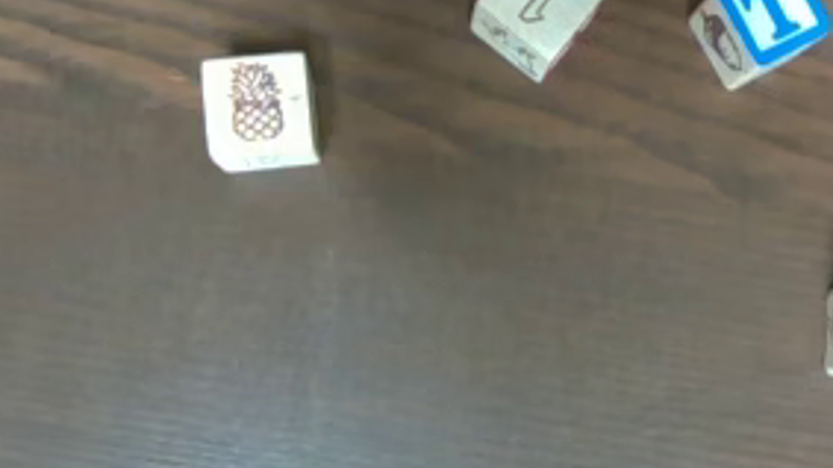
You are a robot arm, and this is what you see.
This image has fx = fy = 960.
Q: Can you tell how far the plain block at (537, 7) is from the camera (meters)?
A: Around 0.298 m.
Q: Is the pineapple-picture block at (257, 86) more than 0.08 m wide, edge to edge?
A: No.
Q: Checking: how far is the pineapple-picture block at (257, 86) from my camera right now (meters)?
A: Around 0.283 m.
